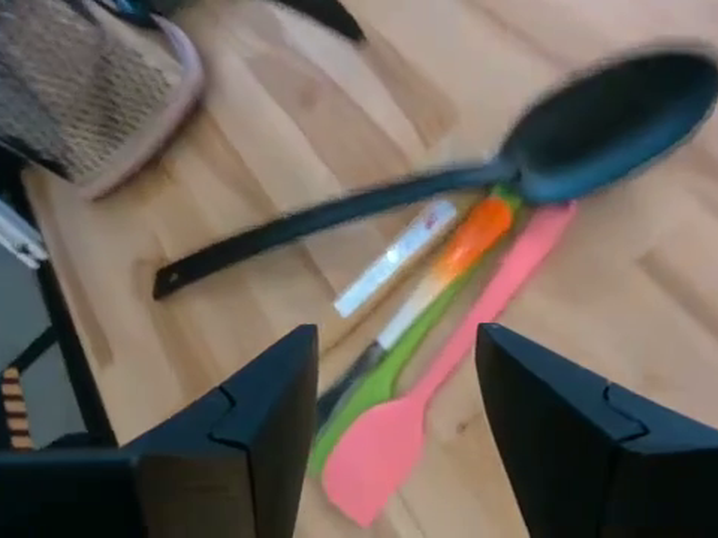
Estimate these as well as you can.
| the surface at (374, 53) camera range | 33.3 cm |
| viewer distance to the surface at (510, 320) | 25.2 cm |
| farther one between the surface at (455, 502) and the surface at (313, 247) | the surface at (313, 247) |
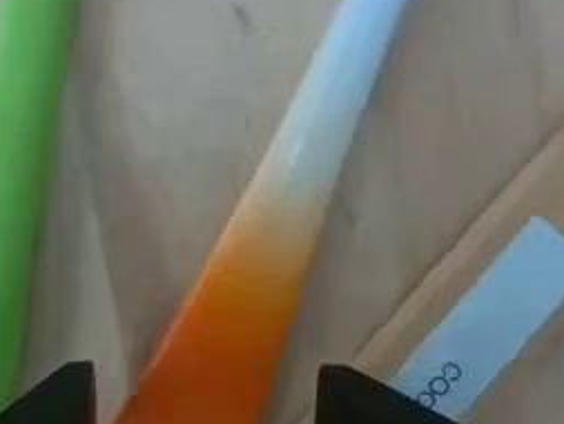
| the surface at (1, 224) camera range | 9.6 cm |
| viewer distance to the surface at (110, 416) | 10.5 cm |
